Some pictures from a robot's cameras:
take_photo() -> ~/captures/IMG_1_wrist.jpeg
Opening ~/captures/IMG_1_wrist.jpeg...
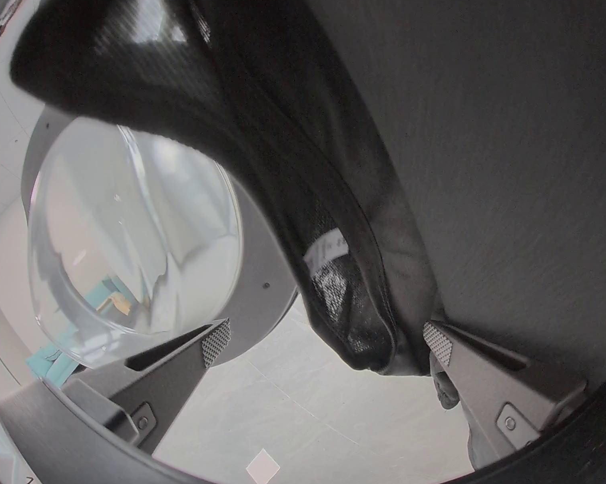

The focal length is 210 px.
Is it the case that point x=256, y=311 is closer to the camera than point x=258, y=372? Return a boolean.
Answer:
True
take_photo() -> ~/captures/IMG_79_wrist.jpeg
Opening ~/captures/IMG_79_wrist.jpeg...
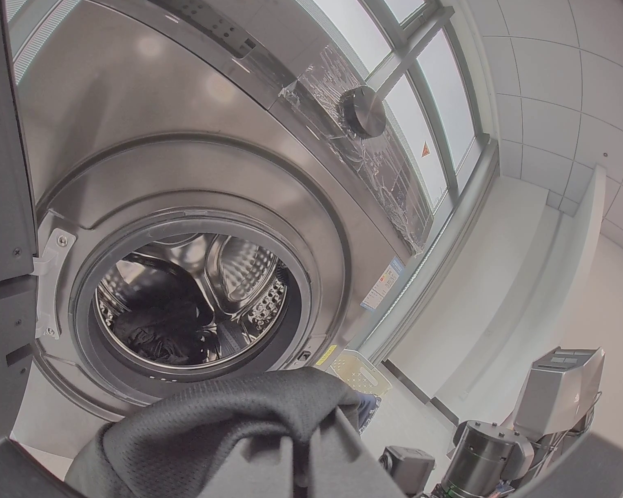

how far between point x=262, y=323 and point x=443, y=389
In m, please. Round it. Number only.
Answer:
2.48
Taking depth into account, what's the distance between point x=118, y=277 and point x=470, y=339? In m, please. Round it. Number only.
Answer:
2.70
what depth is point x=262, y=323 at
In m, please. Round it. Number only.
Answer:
0.55
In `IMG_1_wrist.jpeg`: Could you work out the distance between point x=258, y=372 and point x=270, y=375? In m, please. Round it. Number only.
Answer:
0.04
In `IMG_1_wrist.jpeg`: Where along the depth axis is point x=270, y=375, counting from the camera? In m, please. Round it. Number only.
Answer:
0.49
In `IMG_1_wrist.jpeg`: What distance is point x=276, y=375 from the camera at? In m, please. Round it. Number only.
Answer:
0.48
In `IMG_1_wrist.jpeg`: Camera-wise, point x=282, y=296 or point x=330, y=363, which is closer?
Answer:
point x=282, y=296
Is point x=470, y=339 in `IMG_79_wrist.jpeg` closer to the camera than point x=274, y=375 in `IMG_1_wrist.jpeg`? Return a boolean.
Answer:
False
